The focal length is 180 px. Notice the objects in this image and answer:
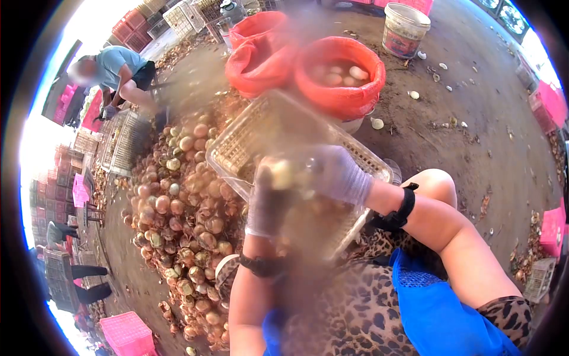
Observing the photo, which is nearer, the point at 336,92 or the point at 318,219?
the point at 336,92

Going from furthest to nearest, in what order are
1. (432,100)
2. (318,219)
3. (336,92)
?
(432,100) → (318,219) → (336,92)

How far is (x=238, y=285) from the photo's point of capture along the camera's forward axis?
0.293 meters

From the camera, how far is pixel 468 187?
68.5 cm

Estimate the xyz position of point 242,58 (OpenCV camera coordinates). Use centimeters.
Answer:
(-23.6, -50.7, 58.4)

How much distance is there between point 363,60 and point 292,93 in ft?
1.027

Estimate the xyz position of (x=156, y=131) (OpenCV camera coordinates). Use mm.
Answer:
(-1097, -397, 1023)

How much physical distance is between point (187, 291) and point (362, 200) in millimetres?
966

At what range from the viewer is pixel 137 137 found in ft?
3.218

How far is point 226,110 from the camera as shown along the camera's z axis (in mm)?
886

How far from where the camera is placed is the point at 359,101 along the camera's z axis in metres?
0.523

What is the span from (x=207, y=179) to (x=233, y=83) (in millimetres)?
489

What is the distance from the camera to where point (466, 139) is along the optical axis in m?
0.758

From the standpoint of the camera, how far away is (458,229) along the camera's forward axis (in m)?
0.216

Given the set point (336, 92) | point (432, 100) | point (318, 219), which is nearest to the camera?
point (336, 92)

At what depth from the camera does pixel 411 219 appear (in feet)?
0.859

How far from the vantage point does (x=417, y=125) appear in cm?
81.2

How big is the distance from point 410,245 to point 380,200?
6.58 inches

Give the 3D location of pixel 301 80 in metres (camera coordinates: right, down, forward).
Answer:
(0.002, -0.331, 0.520)

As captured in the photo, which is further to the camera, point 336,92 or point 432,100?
point 432,100

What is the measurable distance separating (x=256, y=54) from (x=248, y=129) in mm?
343

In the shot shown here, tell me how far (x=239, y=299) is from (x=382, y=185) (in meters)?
0.325
